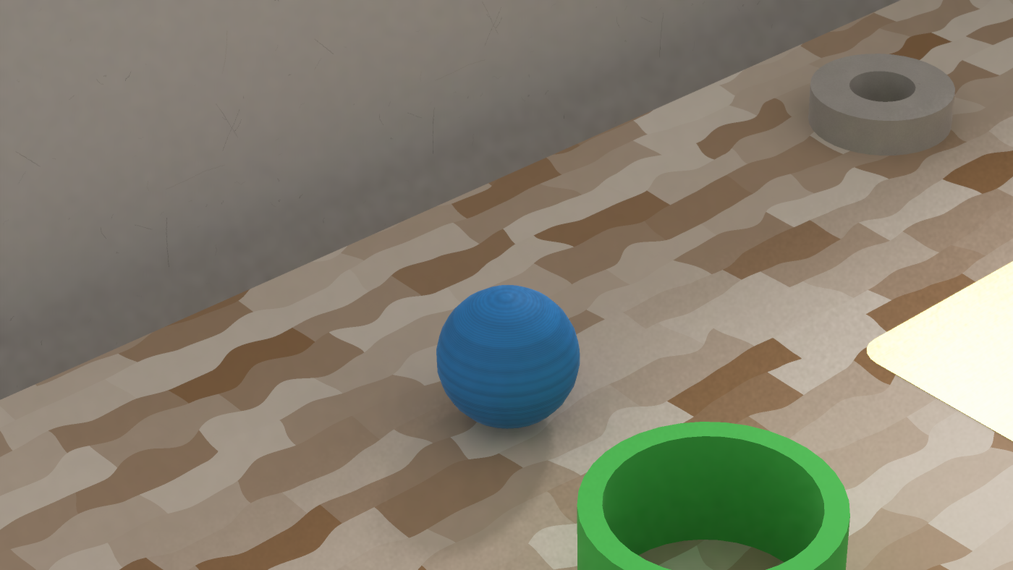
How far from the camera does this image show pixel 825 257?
0.95 meters

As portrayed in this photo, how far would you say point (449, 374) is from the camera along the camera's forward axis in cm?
82.6

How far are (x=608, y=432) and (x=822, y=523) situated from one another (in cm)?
13.1

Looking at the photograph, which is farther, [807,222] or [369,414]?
[807,222]

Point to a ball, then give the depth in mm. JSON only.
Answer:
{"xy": [508, 356], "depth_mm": 814}

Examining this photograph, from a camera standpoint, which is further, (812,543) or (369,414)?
(369,414)

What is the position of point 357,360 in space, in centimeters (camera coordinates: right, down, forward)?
(-6.2, 3.2, 89.2)

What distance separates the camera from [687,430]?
30.20 inches

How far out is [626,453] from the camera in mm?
757

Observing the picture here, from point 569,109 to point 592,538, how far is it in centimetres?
44.0

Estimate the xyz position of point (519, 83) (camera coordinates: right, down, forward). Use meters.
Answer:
(0.007, -0.103, 1.089)

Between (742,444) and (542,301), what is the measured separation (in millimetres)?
109

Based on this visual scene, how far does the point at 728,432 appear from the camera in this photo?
2.512ft

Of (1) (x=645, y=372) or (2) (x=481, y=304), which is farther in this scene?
(1) (x=645, y=372)

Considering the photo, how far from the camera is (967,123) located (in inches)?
41.30

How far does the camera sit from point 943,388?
0.86 metres

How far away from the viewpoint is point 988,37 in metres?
1.13
